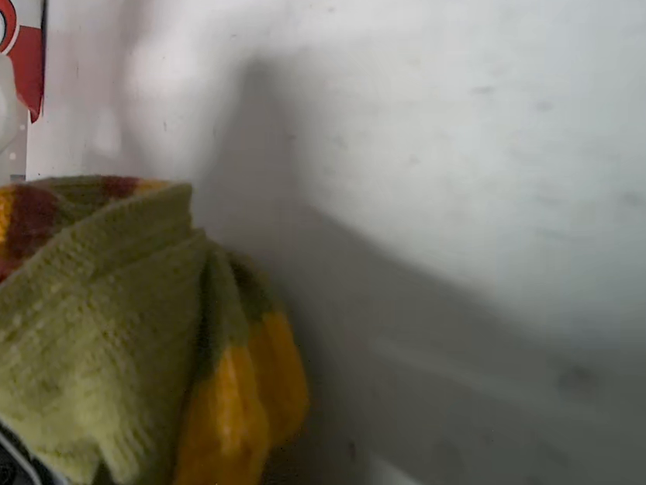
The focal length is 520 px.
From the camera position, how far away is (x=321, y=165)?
0.093 meters

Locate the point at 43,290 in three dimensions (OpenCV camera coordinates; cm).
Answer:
(-4.1, 0.7, 7.2)

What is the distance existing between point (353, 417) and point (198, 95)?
81mm

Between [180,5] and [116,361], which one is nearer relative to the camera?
[116,361]

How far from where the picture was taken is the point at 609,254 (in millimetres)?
61

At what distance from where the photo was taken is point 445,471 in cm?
8.1

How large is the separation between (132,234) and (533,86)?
0.056m

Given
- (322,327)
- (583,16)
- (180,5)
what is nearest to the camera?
(583,16)

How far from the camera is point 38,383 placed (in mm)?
72

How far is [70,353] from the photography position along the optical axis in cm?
7.3

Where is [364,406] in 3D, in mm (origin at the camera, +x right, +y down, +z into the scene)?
(5, 24, 93)

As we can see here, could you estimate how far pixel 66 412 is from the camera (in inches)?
2.93

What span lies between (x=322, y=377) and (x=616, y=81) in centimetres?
6.3

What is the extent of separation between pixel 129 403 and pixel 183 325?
0.044 feet

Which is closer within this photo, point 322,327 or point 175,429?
point 175,429

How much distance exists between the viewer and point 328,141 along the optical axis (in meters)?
0.090

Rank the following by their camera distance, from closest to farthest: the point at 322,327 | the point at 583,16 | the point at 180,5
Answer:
the point at 583,16 < the point at 322,327 < the point at 180,5

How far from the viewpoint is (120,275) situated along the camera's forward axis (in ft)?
0.248

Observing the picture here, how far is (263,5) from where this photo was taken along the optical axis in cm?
10.3

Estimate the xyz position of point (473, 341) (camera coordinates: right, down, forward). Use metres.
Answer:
(0.017, 0.011, 0.075)

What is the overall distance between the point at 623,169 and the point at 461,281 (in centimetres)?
2.2
